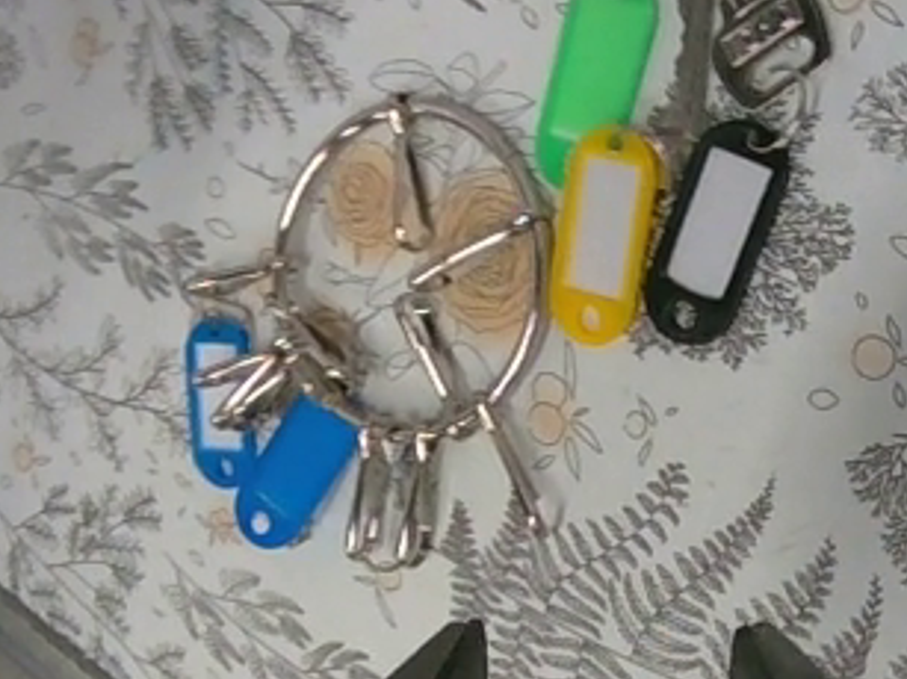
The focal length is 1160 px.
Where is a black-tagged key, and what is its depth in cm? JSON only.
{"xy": [734, 181], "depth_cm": 24.2}
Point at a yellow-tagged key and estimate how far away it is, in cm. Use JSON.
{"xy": [615, 172], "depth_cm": 25.2}
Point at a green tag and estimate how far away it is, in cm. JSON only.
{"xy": [610, 30], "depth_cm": 25.2}
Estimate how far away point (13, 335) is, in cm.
37.7
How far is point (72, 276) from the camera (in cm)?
35.8
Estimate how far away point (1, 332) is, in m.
0.380
